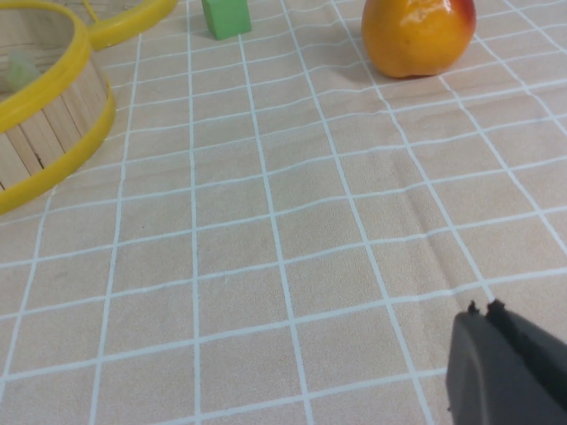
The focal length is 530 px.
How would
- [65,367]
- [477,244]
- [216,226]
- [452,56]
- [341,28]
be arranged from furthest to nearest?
[341,28] > [452,56] > [216,226] > [477,244] > [65,367]

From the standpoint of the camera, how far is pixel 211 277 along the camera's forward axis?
11.70 inches

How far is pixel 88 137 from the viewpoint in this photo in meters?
0.393

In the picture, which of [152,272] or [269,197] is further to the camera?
[269,197]

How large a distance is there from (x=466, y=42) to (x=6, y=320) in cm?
35.7

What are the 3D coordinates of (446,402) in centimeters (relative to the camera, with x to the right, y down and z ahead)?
(6.9, 8.1, 22.8)

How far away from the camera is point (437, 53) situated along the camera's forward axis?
1.294 feet

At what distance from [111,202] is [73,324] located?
9.8 cm

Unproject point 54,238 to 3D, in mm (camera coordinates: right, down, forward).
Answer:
(-145, 17, 337)

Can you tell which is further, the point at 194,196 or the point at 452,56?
the point at 452,56

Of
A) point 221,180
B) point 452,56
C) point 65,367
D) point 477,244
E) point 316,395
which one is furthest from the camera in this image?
point 452,56

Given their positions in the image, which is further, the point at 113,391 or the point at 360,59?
the point at 360,59

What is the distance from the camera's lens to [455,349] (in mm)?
101

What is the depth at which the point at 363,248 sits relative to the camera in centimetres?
29.7

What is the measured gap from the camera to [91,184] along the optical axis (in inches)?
14.70

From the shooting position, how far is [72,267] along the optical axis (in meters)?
0.316

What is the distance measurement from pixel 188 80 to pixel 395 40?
17.9 centimetres

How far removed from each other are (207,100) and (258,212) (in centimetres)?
14.9

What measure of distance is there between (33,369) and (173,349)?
2.83 inches

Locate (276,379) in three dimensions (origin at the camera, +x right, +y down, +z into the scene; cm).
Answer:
(-0.3, 7.7, 24.6)

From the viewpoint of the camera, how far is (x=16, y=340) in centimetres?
28.2

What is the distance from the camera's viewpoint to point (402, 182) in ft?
1.094

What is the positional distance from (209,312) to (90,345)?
6.3 cm
